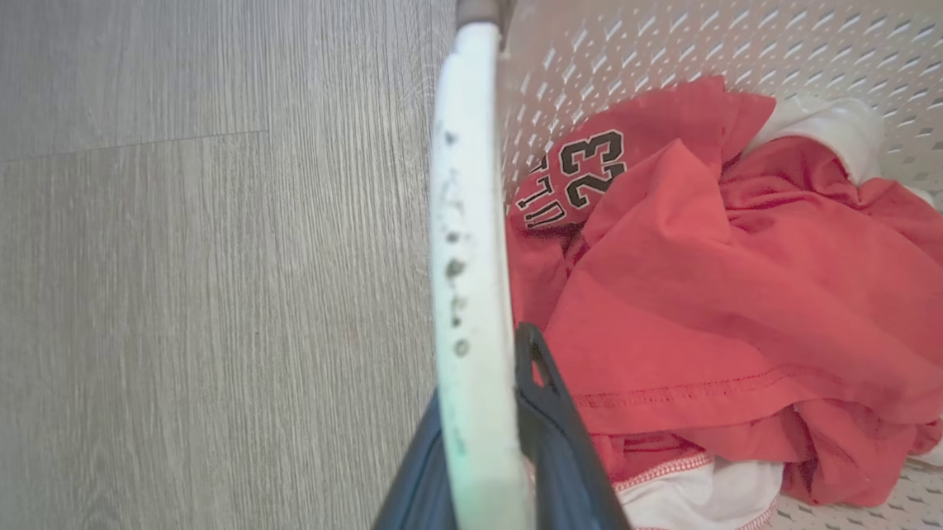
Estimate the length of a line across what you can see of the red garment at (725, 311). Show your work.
Actual size ≈ 23.0 cm
Endpoints: (527, 179), (928, 447)
Apparent size = sqrt((928 - 527)^2 + (447 - 179)^2) = 482 px
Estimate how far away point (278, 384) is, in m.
0.242
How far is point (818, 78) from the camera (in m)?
0.183
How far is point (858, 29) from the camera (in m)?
0.164
